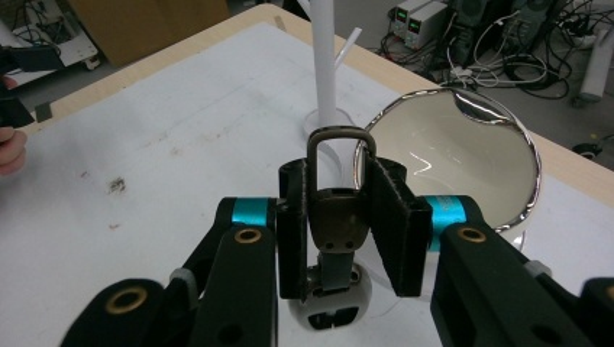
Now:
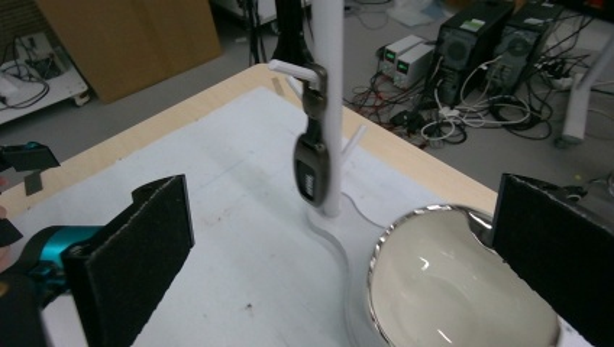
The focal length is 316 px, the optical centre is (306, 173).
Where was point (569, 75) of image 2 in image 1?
[593, 33]
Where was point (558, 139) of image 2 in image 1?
[575, 98]
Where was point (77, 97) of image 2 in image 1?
[88, 61]
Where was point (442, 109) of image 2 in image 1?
[454, 68]
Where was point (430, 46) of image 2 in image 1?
[444, 4]
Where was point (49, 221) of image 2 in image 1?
[61, 139]
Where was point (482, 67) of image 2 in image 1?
[498, 22]
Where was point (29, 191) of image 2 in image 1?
[40, 119]
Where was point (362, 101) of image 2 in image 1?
hidden
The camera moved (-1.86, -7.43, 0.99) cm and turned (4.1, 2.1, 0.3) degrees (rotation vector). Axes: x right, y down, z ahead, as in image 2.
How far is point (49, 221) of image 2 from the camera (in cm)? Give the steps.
In image 1: (61, 139)
Lens distortion: small
Without the rotation = (61, 139) rotated by (-4.1, -2.1, -0.3) degrees = (43, 162)
Parallax in y = 162 - 221 = -59 px
Pixels from centre = 162 - 173 = -11 px
Depth = (focal length * move down - pixels from centre * move ahead) / parallax = (316 * (-7.43) - (-11) * 0.99) / (-59) = (-2347.88 - (-10.89)) / (-59) = -2336.99 / (-59) = 39.6 cm
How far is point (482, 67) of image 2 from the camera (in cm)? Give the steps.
In image 1: (498, 22)
Lens distortion: small
Without the rotation = (498, 22) rotated by (-4.1, -2.1, -0.3) degrees = (476, 51)
Parallax in y = 51 - 67 = -16 px
Pixels from centre = 51 - 173 = -122 px
Depth = (focal length * move down - pixels from centre * move ahead) / parallax = (316 * (-7.43) - (-122) * 0.99) / (-16) = (-2347.88 - (-120.78)) / (-16) = -2227.1 / (-16) = 139.2 cm
